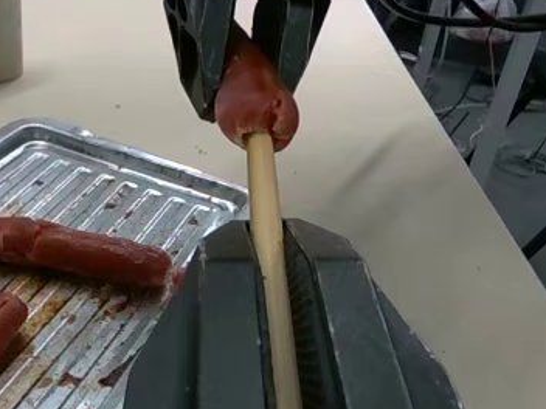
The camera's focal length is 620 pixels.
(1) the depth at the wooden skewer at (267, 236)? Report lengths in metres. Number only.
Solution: 0.093
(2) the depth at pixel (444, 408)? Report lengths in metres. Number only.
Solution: 0.064
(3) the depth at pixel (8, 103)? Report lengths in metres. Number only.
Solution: 0.396
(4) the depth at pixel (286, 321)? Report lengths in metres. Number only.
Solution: 0.078
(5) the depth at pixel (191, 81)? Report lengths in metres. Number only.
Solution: 0.152
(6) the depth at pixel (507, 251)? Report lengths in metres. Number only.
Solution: 0.309
